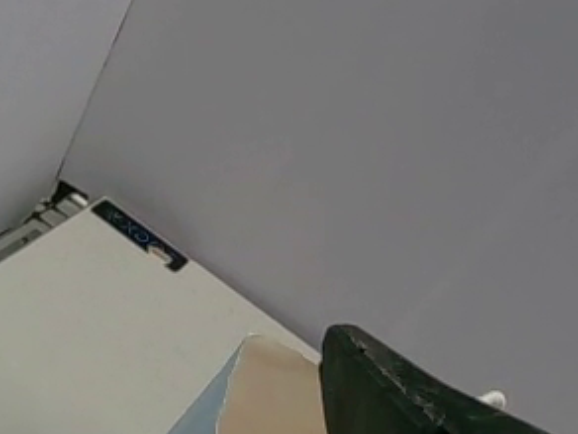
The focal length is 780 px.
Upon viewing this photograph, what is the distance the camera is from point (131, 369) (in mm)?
634

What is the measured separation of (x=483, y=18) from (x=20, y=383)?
0.45m

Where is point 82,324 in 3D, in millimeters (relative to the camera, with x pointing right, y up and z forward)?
(-176, -91, 643)

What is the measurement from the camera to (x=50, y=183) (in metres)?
0.79

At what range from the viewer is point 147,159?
774 mm

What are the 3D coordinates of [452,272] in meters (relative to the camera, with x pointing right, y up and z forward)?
(0.143, -0.051, 0.730)

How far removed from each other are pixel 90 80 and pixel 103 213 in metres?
0.14

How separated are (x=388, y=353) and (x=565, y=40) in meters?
0.56

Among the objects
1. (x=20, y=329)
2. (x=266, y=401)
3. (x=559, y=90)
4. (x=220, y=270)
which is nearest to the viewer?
(x=266, y=401)

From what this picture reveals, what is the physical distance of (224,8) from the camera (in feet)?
2.28

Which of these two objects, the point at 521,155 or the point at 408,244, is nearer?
the point at 521,155

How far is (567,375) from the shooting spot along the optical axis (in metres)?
0.73

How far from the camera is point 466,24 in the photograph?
0.65m

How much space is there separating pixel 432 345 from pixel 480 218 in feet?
0.45

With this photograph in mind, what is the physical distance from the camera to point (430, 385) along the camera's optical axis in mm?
111

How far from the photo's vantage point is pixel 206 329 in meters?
0.73

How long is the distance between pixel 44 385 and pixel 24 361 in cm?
2.5

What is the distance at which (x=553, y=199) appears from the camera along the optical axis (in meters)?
0.68

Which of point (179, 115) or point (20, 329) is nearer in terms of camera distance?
point (20, 329)

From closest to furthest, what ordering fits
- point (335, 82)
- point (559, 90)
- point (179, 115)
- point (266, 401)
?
point (266, 401)
point (559, 90)
point (335, 82)
point (179, 115)

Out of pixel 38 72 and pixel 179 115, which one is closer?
pixel 38 72

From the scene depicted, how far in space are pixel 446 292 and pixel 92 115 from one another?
0.38 meters

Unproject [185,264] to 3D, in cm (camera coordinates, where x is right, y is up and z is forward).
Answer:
(-10.6, -4.9, 78.9)
